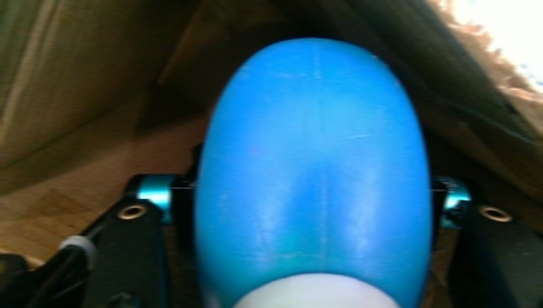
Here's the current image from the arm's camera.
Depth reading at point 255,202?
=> It's about 6 centimetres away.
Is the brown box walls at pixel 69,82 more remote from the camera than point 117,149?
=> nope
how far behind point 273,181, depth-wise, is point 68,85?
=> 3 centimetres, approximately.
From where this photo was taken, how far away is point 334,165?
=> 6 centimetres from the camera.
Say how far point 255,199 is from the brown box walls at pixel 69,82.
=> That's roughly 8 centimetres.
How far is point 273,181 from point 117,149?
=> My estimate is 10 centimetres.
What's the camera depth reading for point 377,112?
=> It's about 7 centimetres away.
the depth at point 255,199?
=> That's 6 centimetres.
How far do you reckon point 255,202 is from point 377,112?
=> Best guess: 4 centimetres.
